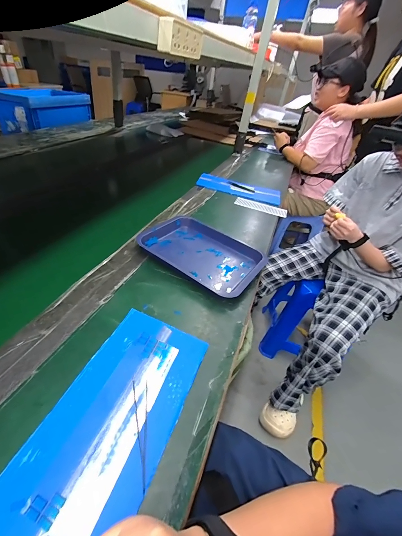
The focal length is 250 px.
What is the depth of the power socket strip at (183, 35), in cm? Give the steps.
Edges: (158, 34), (203, 42)
Physical size ≈ 10.0 cm
Size in pixels = √((203 − 158)² + (42 − 34)²) = 46 px
Distance from the camera = focal length × physical size ÷ size in pixels = 250 × 10.0 ÷ 46 = 54.3 cm
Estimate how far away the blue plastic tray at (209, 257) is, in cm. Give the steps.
Edges: (155, 226), (250, 283)
Physical size ≈ 27.8 cm
Size in pixels = √((250 − 155)² + (283 − 226)²) = 111 px
Distance from the camera = focal length × physical size ÷ size in pixels = 250 × 27.8 ÷ 111 = 62.6 cm
